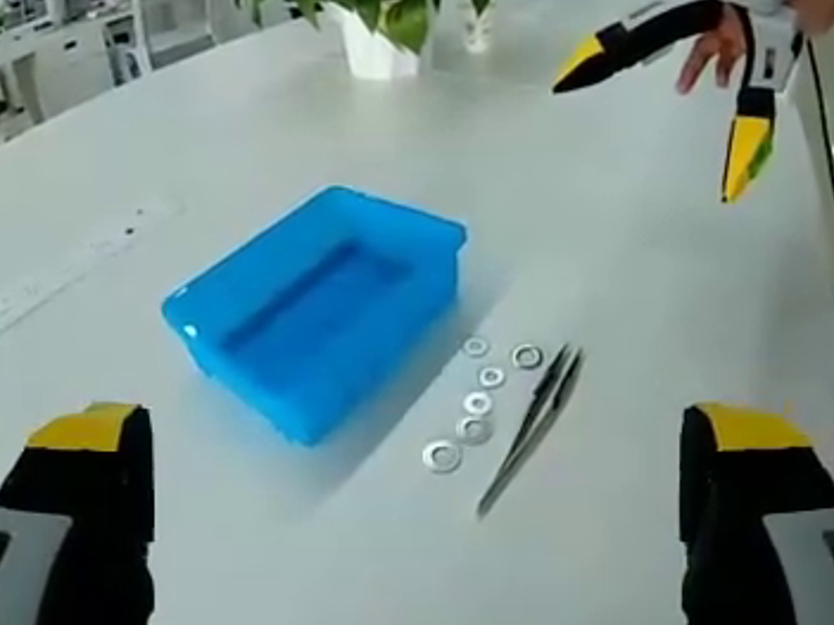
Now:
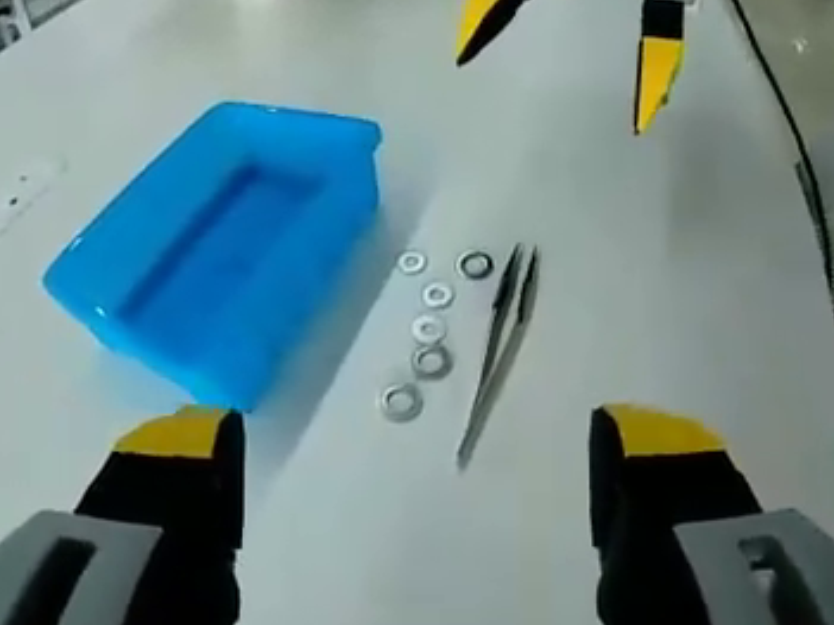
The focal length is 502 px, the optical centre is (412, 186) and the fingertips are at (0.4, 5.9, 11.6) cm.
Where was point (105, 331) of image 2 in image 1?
[206, 358]
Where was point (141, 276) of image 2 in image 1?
[246, 319]
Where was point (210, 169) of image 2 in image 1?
[317, 242]
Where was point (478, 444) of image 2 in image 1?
[498, 500]
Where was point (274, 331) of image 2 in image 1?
[353, 383]
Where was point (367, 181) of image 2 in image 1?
[448, 275]
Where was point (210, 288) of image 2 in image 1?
[304, 339]
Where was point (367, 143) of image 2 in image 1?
[453, 243]
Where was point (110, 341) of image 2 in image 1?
[208, 367]
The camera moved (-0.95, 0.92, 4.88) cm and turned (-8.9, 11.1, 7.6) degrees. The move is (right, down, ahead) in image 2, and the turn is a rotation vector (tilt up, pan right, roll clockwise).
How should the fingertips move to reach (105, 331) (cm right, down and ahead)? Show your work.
Same point in image 1: (206, 358)
Lens distortion: too large to triangulate
Depth ~ 18.3 cm
Right of the camera ~ -13.4 cm
Down from the camera ~ 6.4 cm
From the fingertips = (right, down, depth) - fingertips = (-13.4, 6.4, 18.3) - (0.4, 5.9, 11.6) = (-13.8, 0.5, 6.7) cm
If I closed now, would that point be between the fingertips? no
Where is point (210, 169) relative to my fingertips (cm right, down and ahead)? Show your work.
Same point in image 1: (317, 242)
Lens distortion: too large to triangulate
Depth ~ 30.3 cm
Right of the camera ~ -12.9 cm
Down from the camera ~ -1.0 cm
From the fingertips = (right, down, depth) - fingertips = (-12.9, -1.0, 30.3) - (0.4, 5.9, 11.6) = (-13.3, -6.9, 18.7) cm
If I closed now, would that point be between the fingertips? no
